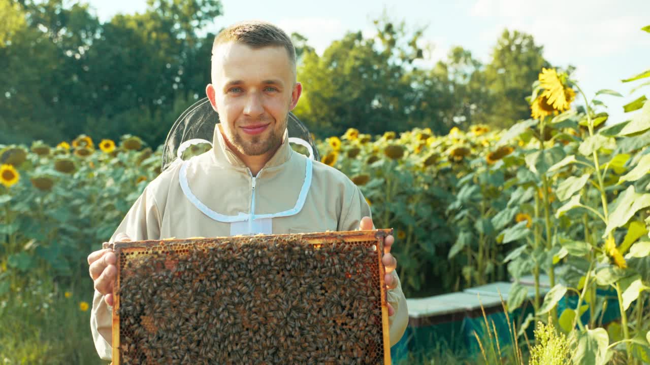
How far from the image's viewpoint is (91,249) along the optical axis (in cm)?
677

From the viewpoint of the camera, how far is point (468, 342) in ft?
16.9

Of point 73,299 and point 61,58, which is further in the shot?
point 61,58

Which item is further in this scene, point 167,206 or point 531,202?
point 531,202

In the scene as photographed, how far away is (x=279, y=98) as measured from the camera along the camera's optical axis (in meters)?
2.35

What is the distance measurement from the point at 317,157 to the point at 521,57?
167ft

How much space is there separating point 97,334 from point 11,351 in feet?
10.6

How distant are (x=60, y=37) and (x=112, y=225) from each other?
47.5m

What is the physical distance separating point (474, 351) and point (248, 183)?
3.17 metres

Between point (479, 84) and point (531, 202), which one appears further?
point (479, 84)

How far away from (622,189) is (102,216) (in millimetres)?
5445

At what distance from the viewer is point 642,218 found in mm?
4668

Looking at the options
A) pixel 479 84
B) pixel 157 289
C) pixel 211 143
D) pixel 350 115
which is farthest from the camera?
pixel 479 84

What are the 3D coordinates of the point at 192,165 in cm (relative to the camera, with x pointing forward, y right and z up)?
(259, -57, 8)

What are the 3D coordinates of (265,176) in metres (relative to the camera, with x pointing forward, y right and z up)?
(2.48, -0.24, 0.03)

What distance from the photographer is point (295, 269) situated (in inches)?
77.6

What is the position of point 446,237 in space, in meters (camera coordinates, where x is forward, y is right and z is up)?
(7.11, 1.43, -0.65)

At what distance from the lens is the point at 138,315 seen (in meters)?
1.98

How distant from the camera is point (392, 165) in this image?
675 cm

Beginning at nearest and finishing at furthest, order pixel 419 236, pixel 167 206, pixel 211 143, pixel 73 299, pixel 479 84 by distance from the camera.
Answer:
1. pixel 167 206
2. pixel 211 143
3. pixel 73 299
4. pixel 419 236
5. pixel 479 84

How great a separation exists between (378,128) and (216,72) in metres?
42.1

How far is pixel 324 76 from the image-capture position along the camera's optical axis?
145 ft

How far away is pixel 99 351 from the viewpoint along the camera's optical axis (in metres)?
2.37
